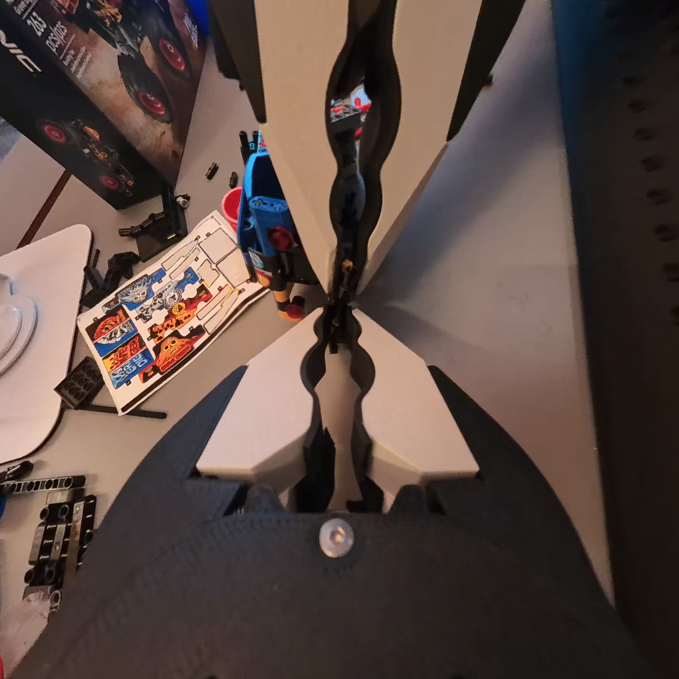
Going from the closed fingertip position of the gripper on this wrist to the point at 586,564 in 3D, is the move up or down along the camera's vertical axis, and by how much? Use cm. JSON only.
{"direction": "down", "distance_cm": 5.4}

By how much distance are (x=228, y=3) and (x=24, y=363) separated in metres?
0.309

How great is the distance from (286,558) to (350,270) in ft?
0.326

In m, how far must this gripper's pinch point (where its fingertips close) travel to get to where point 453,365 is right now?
0.069

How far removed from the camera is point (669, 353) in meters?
0.118

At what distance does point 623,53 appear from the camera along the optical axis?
0.572 feet

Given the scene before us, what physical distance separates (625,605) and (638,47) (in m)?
0.294

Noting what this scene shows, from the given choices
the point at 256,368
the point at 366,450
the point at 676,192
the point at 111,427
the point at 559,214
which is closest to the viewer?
the point at 366,450

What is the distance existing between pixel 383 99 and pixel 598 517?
0.607ft

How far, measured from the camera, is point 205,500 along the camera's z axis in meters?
0.058

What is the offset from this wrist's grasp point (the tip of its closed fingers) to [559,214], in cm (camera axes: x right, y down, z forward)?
(13.1, -5.9, 1.9)

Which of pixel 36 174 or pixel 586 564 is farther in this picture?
pixel 36 174

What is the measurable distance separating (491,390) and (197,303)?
0.681ft

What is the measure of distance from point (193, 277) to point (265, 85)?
177 mm

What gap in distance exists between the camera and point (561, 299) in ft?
0.505

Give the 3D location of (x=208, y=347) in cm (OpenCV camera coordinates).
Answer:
(-9.3, 0.6, 20.2)

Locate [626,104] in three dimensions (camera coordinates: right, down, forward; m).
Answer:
(0.163, -0.133, 0.162)

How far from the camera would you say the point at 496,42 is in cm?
8.4

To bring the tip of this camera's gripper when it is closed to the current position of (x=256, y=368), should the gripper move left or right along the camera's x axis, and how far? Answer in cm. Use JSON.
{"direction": "left", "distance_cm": 2.7}

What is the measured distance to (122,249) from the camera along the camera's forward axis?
0.875 feet

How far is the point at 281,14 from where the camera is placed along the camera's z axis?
75 mm

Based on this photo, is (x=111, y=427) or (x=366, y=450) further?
(x=111, y=427)

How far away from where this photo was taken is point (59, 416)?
0.214 m

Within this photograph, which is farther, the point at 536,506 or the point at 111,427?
the point at 111,427

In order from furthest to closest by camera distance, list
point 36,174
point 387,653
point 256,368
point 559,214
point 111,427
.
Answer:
point 36,174, point 111,427, point 559,214, point 256,368, point 387,653

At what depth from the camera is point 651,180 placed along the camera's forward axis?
0.469ft

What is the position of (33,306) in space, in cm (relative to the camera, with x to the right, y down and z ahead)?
(-27.6, -3.0, 25.7)
